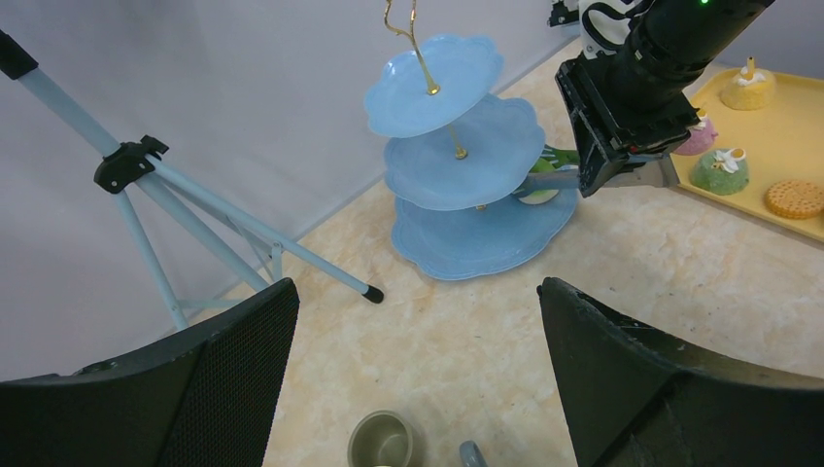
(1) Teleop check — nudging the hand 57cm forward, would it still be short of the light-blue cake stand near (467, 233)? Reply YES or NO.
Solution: NO.
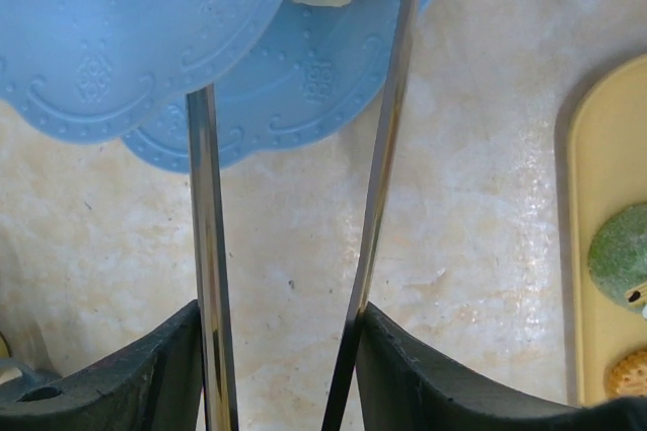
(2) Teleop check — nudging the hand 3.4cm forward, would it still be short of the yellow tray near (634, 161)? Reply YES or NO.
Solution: YES.
